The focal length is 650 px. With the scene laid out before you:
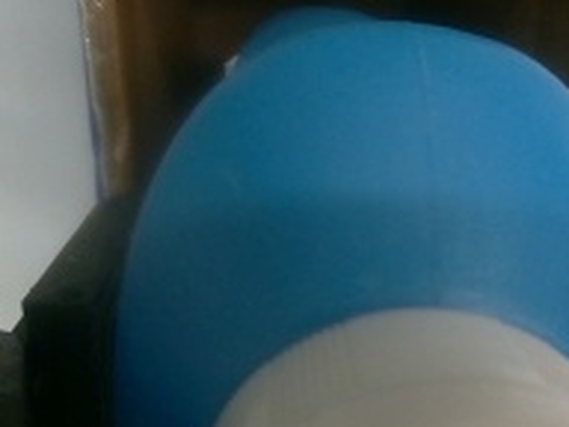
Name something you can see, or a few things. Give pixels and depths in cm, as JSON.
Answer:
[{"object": "blue bottle", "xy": [386, 262], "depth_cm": 6.5}]

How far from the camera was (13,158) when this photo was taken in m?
0.290

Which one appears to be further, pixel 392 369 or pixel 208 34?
pixel 208 34

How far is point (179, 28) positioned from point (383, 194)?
17.2 cm

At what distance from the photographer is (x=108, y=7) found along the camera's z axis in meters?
0.113

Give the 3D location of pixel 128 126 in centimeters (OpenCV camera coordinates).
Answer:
(-3.0, -1.7, 12.4)

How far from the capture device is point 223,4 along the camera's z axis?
0.874ft

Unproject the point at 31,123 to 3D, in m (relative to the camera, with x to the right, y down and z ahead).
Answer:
(-0.114, -0.041, 0.285)

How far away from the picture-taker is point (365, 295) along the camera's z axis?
2.53 inches

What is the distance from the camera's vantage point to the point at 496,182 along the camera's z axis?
0.070 metres

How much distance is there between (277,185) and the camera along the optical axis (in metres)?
0.069

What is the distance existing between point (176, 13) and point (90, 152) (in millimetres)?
102

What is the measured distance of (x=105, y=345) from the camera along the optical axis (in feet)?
0.251

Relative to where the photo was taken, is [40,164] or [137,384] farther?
[40,164]

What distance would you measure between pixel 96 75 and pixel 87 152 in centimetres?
18.3

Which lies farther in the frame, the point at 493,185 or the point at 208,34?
the point at 208,34

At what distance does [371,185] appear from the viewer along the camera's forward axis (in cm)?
6.8

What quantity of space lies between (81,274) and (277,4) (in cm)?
21.1
